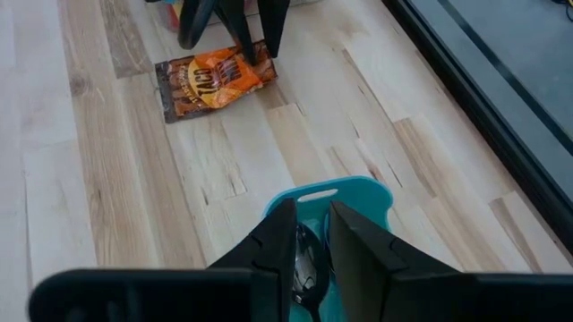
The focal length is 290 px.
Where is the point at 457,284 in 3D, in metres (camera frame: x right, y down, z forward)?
(0.023, 0.016, 0.039)

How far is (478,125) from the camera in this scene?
0.332m

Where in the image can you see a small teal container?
(346, 201)

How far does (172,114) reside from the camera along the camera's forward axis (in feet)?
0.962

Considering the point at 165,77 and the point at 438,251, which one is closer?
the point at 438,251

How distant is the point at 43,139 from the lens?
26.6cm

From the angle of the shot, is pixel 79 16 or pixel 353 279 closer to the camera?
pixel 353 279

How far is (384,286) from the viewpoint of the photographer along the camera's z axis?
6.0 cm

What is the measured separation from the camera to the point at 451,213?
11.24 inches

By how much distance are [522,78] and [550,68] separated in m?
0.241

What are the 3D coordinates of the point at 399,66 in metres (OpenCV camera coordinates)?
(0.141, -0.120, 0.361)

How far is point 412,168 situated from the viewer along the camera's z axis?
11.88 inches

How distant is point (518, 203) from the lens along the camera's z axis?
0.981 feet

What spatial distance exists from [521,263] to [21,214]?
1.460ft

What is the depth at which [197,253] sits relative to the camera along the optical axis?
241 mm

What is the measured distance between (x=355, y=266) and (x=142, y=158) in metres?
0.248

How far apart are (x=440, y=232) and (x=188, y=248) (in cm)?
23.1

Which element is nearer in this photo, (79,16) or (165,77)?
(165,77)
